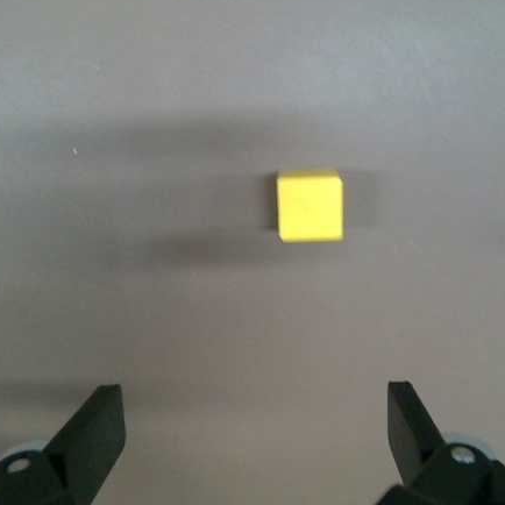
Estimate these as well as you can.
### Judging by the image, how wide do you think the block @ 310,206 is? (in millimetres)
53 mm

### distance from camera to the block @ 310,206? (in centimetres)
35.9 cm

